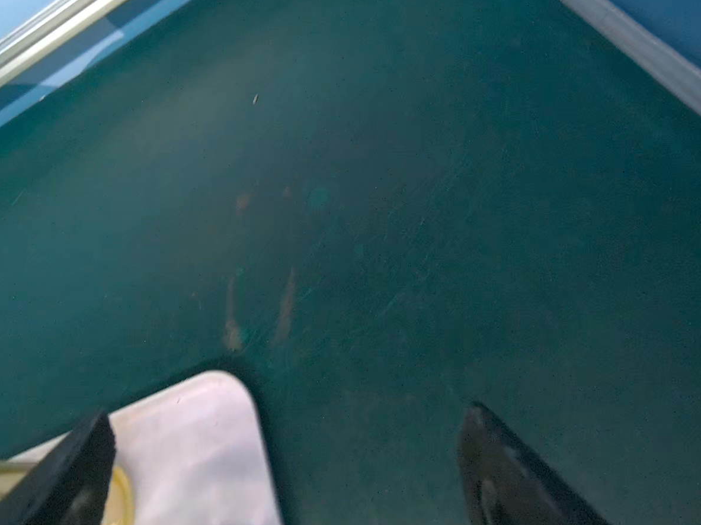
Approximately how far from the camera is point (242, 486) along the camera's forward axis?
10.79 inches

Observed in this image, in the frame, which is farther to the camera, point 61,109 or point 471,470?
point 61,109

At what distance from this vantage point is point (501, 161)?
304mm

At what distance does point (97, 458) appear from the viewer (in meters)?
0.086

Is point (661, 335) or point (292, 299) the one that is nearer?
point (661, 335)

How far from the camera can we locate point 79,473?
3.09 inches

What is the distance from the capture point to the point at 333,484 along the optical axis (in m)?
0.268

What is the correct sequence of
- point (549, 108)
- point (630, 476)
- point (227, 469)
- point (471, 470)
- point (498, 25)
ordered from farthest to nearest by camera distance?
point (498, 25), point (549, 108), point (227, 469), point (630, 476), point (471, 470)

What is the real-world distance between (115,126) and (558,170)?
0.430 metres

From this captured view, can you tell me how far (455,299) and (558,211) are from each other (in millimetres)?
85

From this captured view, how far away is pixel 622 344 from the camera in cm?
26.2

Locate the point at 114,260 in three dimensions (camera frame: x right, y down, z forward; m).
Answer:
(-0.226, -0.002, 0.350)

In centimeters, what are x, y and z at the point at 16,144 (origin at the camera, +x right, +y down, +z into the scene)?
(-43.8, -14.3, 43.8)

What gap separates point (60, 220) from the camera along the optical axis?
38.0cm

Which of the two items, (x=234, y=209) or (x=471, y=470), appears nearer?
(x=471, y=470)

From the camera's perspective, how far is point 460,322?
280 mm

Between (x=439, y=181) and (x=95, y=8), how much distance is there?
0.417 m

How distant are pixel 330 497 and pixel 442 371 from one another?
0.099 metres

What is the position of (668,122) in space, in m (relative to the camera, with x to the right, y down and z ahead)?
(0.201, -0.088, 0.290)

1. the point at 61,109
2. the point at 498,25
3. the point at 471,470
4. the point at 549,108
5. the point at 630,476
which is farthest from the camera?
the point at 61,109

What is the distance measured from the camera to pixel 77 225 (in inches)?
14.64

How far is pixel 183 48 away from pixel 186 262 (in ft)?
0.837

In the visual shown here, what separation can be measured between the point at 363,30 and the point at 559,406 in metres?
0.314
